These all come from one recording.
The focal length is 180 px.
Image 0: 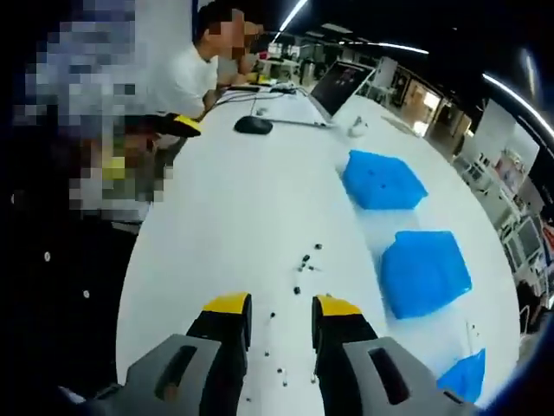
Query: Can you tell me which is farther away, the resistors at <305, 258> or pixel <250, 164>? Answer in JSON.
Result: {"estimate": "pixel <250, 164>"}
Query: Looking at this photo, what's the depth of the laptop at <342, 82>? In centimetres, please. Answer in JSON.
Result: {"estimate_cm": 49.7}
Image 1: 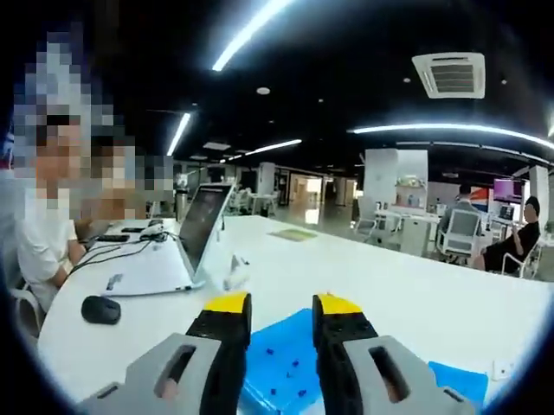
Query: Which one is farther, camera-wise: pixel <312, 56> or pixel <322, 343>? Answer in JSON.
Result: {"estimate": "pixel <312, 56>"}
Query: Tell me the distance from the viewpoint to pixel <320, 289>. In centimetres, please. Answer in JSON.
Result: {"estimate_cm": 42.0}
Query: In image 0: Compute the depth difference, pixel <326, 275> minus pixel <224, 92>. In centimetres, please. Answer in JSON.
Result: {"estimate_cm": -50.9}
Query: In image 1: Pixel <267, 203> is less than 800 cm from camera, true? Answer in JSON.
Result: {"estimate": true}
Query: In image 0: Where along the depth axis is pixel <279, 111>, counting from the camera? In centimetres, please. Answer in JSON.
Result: {"estimate_cm": 54.5}
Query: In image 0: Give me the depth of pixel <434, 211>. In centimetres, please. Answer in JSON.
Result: {"estimate_cm": 34.8}
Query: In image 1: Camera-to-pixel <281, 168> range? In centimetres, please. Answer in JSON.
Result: {"estimate_cm": 463.6}
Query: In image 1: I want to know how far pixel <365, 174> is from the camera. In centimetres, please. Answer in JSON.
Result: {"estimate_cm": 472.4}
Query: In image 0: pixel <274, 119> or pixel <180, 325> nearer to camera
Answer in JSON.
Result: {"estimate": "pixel <180, 325>"}
